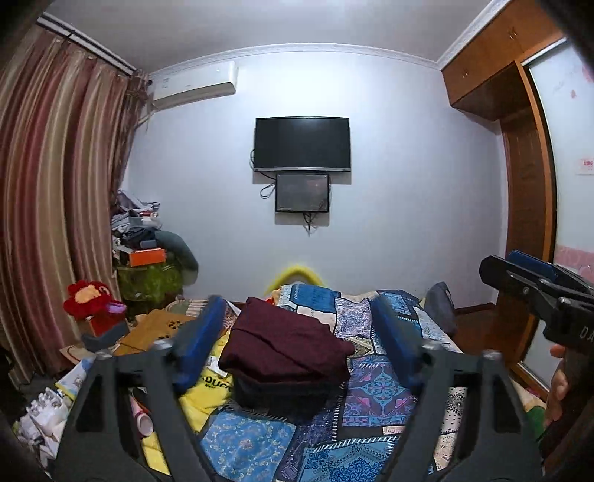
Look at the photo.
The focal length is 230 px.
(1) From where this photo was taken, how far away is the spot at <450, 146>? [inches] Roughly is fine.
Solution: roughly 62in
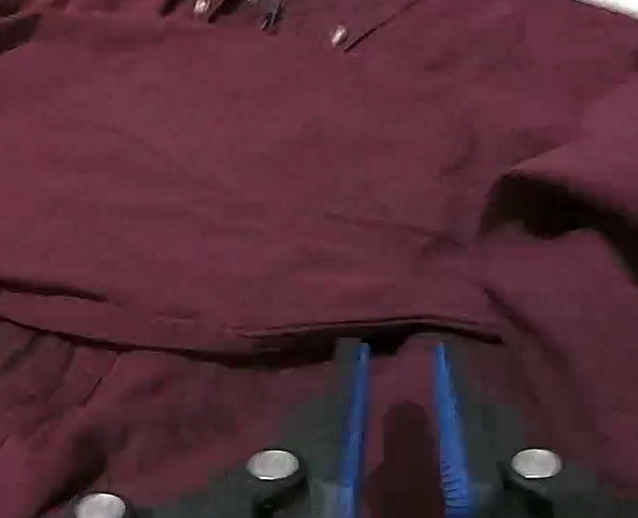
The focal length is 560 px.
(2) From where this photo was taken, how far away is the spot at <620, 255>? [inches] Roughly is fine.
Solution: roughly 7in
